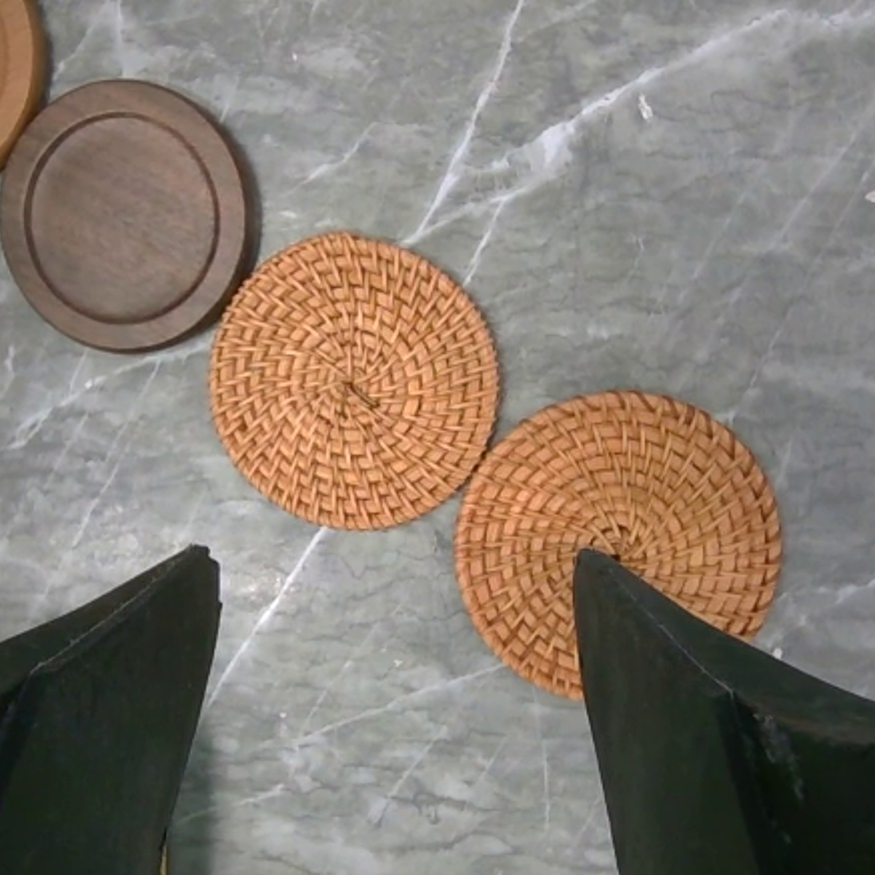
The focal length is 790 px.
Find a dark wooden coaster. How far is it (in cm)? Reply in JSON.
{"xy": [123, 215], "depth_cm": 26.4}
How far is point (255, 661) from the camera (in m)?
0.286
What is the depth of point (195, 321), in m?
0.264
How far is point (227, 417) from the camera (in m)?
0.270
